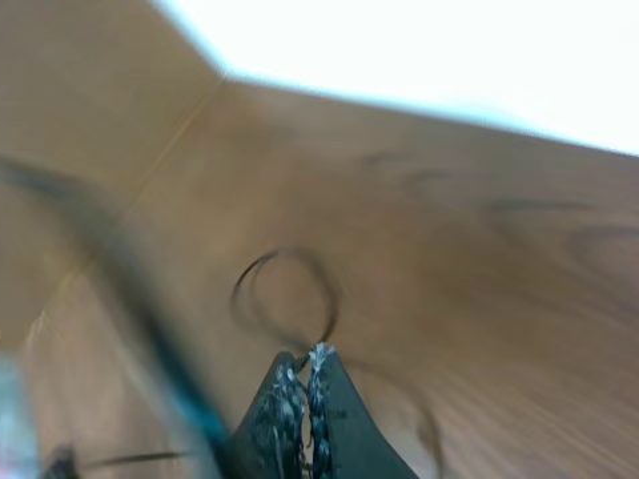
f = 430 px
Query: Of point (502, 67) and point (289, 282), which one is farther from the camera?
Result: point (289, 282)
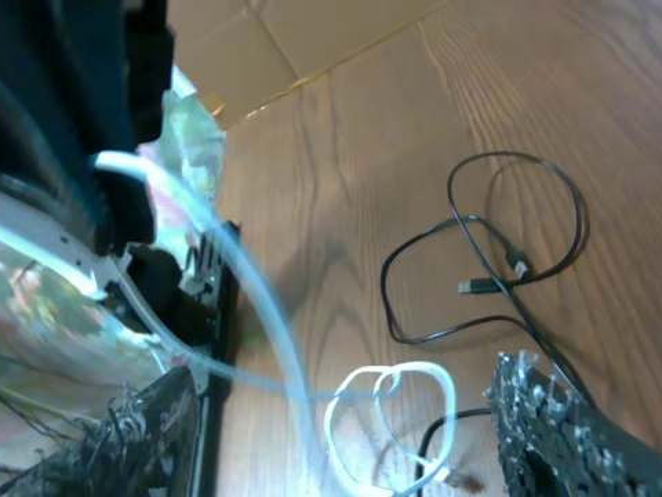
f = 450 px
Query: Of point (510, 93) and point (61, 58), which one is farther from the camera?
Result: point (510, 93)
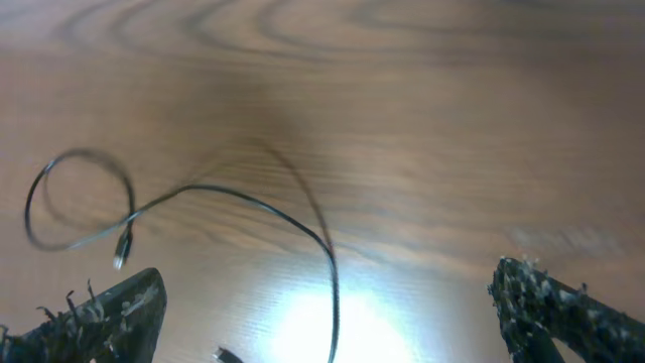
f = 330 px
Query: Of point (436, 335) and point (251, 148), which one is farther from the camera?
Result: point (251, 148)
